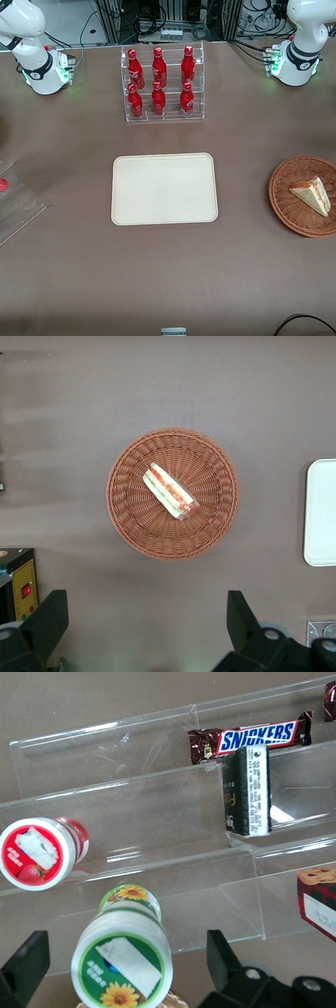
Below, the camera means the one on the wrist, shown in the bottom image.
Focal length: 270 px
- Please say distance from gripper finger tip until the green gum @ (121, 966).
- 2.0 centimeters
